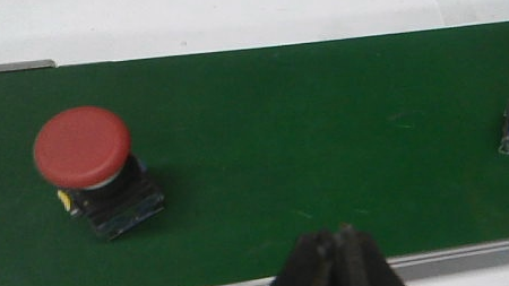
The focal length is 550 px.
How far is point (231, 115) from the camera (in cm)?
32.8
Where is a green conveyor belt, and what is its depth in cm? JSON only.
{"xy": [269, 145], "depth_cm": 32.2}
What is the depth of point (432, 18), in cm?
46.0
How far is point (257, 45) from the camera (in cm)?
43.3
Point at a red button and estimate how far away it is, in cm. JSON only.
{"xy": [84, 144], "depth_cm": 24.4}
